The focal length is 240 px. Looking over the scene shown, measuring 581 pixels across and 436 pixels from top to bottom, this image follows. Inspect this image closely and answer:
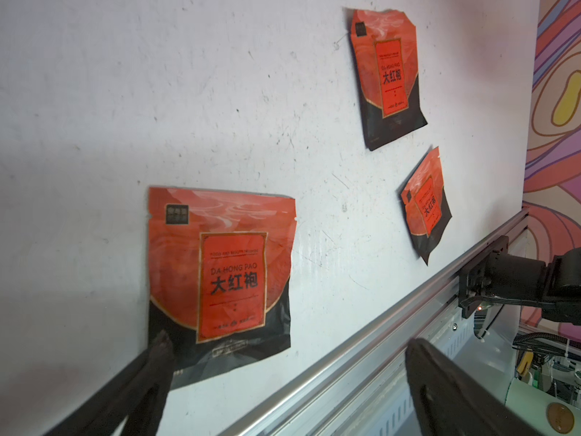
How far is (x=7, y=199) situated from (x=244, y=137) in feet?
0.294

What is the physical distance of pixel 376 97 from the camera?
0.180 metres

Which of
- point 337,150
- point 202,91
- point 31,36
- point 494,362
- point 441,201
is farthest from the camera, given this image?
point 494,362

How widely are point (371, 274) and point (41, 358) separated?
199 mm

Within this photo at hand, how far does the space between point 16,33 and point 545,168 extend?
78.5cm

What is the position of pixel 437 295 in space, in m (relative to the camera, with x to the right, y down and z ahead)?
(0.176, 0.087, 0.294)

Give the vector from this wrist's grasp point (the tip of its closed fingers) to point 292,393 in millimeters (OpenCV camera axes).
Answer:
(1, 61, 68)

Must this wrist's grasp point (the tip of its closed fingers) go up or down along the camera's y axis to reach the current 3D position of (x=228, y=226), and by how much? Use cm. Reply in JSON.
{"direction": "up", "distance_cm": 4.5}

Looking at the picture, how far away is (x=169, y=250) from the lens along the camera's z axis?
10.8cm

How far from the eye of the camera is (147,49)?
0.317ft

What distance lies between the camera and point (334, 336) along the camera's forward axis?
187 millimetres

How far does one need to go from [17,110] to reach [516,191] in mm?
658

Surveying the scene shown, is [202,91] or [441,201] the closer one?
[202,91]

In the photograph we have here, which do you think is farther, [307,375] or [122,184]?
[307,375]

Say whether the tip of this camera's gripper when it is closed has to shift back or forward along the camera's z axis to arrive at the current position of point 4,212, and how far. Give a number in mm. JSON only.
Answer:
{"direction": "back", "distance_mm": 17}

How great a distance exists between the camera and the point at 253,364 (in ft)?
0.474

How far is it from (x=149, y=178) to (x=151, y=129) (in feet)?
0.063

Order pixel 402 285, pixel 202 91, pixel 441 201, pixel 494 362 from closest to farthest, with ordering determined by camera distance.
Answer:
pixel 202 91, pixel 402 285, pixel 441 201, pixel 494 362

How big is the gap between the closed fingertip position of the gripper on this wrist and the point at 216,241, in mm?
58

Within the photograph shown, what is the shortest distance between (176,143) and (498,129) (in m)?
0.461

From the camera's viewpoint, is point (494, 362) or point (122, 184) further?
point (494, 362)

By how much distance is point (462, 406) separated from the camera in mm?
68

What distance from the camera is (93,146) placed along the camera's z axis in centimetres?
9.0

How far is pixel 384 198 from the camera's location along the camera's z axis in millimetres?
208

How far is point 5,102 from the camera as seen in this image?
7.6cm

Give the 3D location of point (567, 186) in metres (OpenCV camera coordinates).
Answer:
(0.576, -0.061, 0.507)

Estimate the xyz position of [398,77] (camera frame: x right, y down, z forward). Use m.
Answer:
(0.086, -0.105, 0.192)
